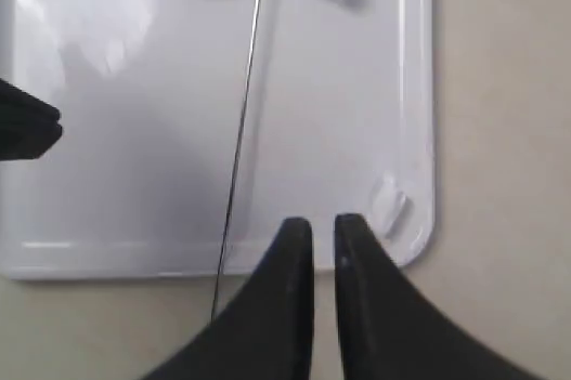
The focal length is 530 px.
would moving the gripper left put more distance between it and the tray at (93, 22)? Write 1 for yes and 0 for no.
0
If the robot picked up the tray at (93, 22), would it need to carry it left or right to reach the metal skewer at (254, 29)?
right
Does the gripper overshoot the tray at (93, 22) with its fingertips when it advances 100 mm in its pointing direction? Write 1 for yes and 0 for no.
0
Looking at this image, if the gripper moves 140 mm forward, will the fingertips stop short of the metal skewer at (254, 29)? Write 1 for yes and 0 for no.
1
